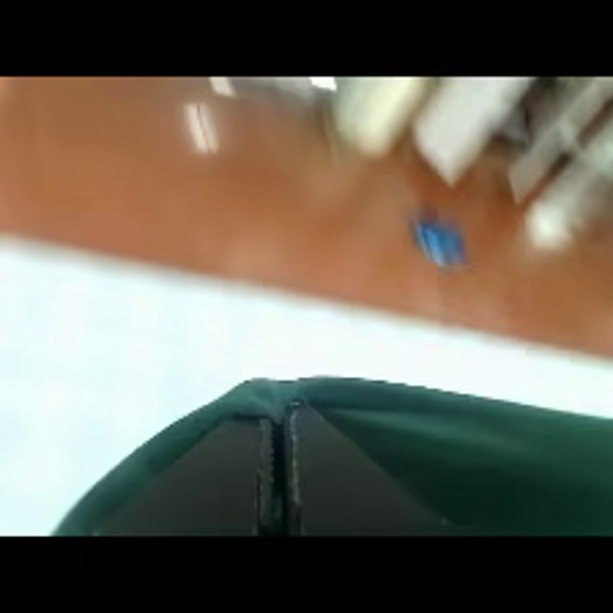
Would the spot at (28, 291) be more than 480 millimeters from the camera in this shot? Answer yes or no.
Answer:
yes
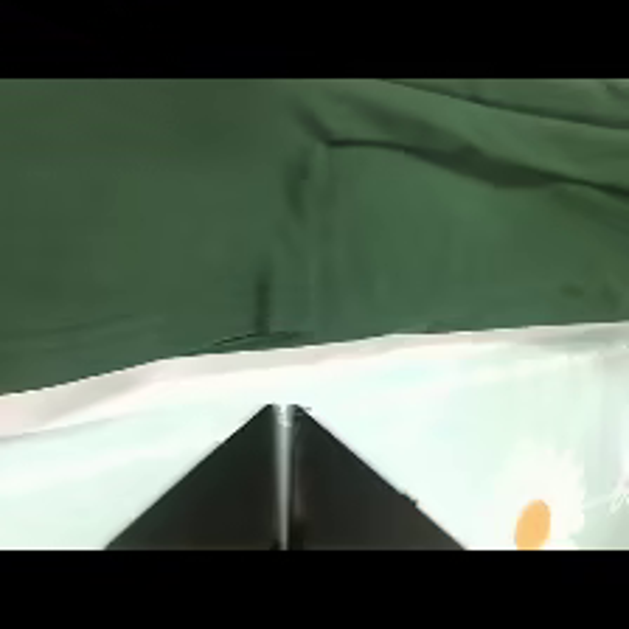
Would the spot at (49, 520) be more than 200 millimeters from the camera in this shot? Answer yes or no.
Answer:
yes
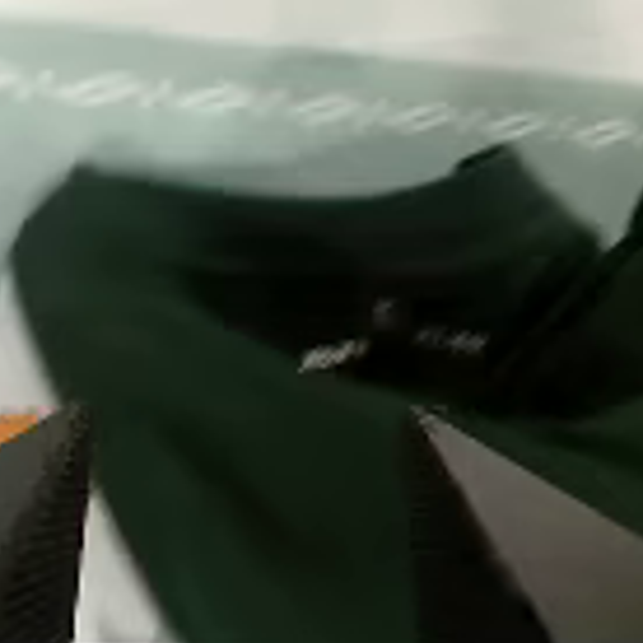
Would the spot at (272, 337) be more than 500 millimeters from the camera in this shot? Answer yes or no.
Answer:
no
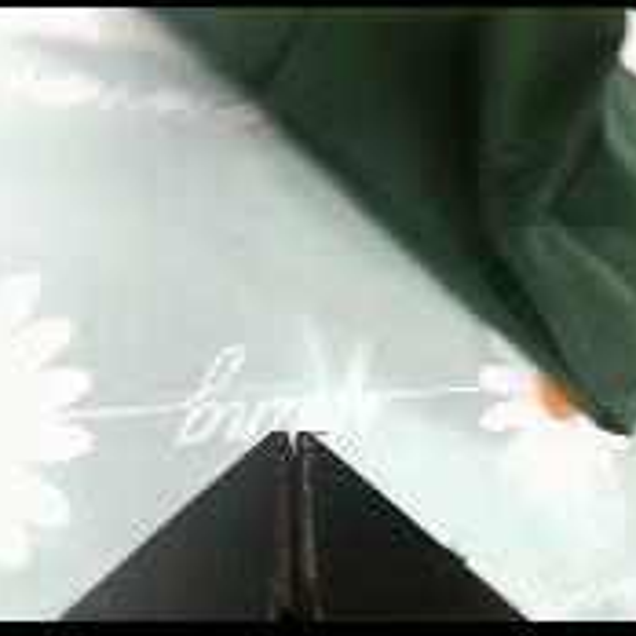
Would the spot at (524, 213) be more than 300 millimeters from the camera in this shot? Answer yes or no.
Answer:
yes
